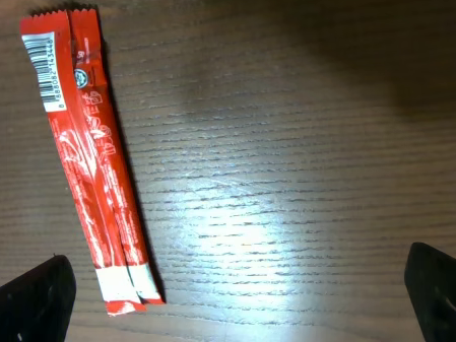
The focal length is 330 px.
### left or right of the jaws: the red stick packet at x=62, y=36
left

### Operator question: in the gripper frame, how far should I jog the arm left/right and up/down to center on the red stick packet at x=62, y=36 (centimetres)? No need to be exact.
left: 7 centimetres; up: 6 centimetres

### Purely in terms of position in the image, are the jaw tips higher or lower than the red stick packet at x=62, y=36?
lower

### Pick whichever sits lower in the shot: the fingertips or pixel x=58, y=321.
pixel x=58, y=321

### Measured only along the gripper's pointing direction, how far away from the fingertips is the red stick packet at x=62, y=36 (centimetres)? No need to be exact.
7 centimetres

